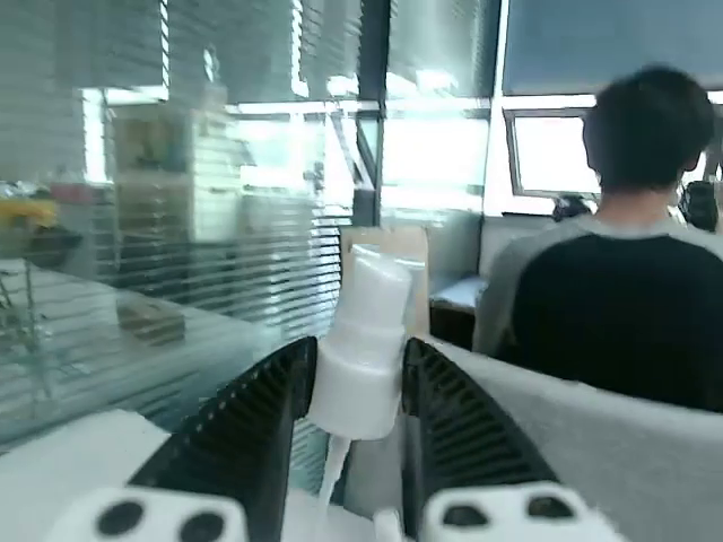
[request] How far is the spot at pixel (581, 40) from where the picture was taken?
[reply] 207.3 cm
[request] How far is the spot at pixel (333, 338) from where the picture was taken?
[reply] 13.3 cm
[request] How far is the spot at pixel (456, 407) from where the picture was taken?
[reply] 9.9 cm
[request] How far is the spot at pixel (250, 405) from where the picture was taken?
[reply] 10.0 cm
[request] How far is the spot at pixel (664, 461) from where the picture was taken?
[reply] 43.5 cm
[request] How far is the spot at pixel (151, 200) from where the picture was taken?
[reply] 72.6 cm
